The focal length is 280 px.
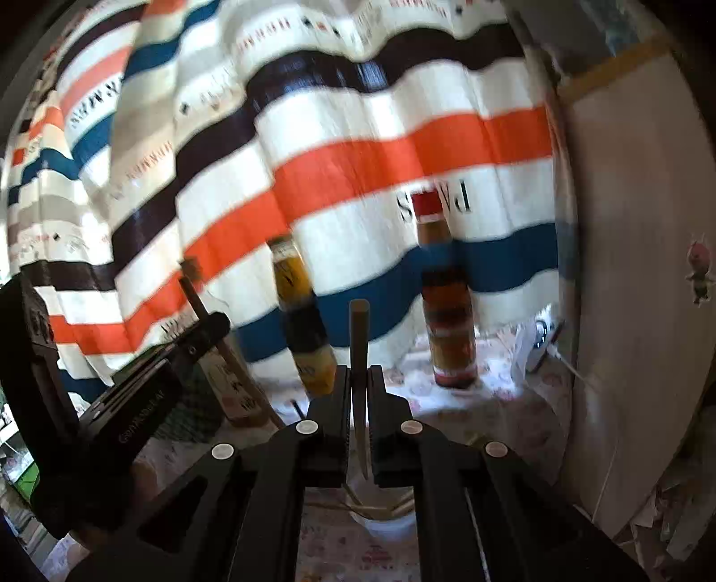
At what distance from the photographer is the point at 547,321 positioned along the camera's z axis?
0.304 meters

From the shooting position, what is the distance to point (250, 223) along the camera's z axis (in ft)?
1.050

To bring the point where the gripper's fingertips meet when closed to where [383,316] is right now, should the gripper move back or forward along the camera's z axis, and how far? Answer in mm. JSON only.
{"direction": "forward", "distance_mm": 160}

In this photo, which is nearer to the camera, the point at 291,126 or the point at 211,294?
the point at 291,126

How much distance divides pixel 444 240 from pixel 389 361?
0.153 meters

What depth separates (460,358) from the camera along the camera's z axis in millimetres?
329

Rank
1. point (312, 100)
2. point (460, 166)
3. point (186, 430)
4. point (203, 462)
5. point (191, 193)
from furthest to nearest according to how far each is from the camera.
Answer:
point (186, 430), point (191, 193), point (460, 166), point (312, 100), point (203, 462)

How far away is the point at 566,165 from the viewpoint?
0.195 metres

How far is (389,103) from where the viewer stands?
10.88 inches

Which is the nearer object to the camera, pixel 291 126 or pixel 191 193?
pixel 291 126

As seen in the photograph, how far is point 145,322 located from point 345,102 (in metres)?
0.473

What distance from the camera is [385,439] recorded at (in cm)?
7.4

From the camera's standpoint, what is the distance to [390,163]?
0.300m

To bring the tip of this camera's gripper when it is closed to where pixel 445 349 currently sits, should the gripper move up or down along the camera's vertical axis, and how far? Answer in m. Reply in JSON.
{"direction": "down", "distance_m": 0.023}

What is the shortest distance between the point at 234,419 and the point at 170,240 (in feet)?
0.959

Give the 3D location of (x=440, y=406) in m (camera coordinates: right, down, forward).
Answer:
(0.103, 0.131, 0.317)

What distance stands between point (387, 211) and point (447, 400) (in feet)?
0.795

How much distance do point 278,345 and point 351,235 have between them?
0.662 feet

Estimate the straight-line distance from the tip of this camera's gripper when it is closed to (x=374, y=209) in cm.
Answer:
19.6

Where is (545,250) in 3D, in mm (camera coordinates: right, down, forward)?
(234, -64, 281)

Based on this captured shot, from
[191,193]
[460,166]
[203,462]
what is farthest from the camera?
[191,193]

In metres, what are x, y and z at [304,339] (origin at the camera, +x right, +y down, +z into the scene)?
(-0.065, 0.046, 0.333)

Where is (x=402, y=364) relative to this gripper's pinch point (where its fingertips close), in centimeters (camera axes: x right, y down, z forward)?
(6.8, 6.0, 28.8)

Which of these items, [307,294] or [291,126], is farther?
[307,294]

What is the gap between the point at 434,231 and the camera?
0.306 metres

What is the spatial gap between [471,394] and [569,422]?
16.0cm

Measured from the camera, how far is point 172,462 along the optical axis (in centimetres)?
37.7
